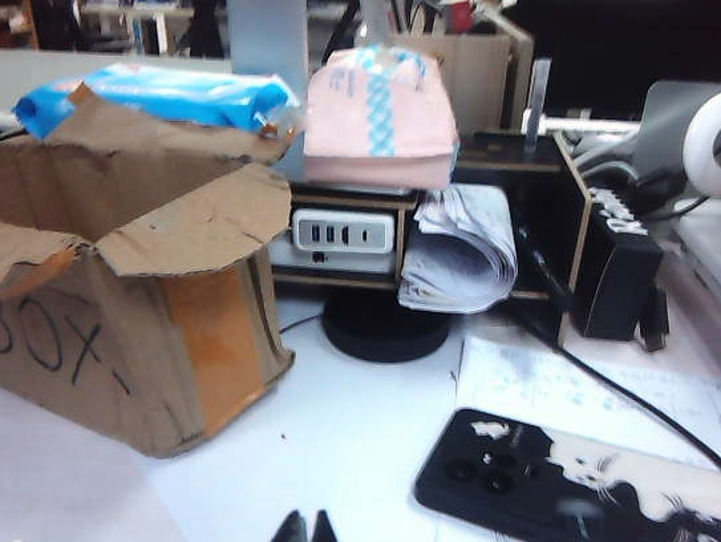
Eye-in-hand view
In the real scene, the wooden organiser seen at (574, 233) and the phone seen at (600, 500) are separated by 0.199 m, point to point.
Seen from the camera, the wooden organiser seen at (574, 233) lies at a depth of 0.438 m.
The distance between the camera and the phone seen at (600, 500) comes out to 0.304 m.
In the comparison between the spot at pixel (154, 354) and the spot at pixel (627, 73), the closer to the camera is the spot at pixel (154, 354).
The distance between the camera and the spot at pixel (93, 124) comes out to 0.438 m.
The distance separating the spot at pixel (36, 360) and the spot at pixel (93, 124) is roughly 0.173 m.
